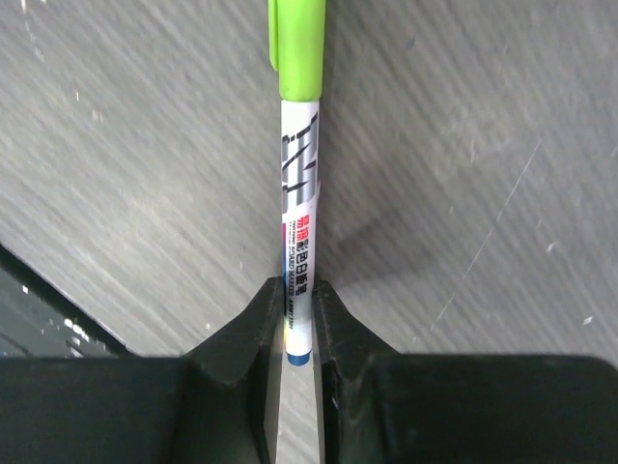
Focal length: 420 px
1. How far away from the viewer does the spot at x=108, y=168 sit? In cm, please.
Somewhere near 14.0 cm.
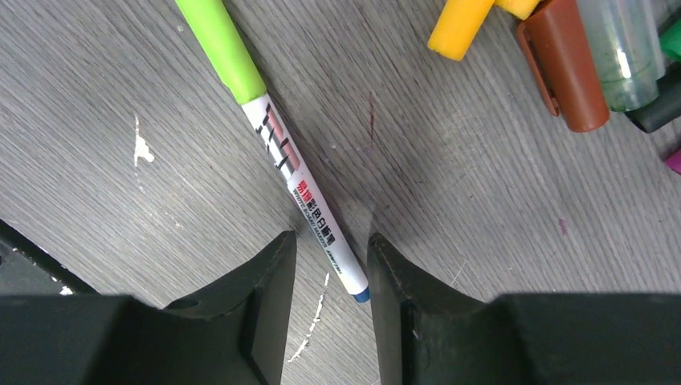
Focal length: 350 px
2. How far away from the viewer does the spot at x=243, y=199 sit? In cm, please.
Somewhere near 14.7 cm.
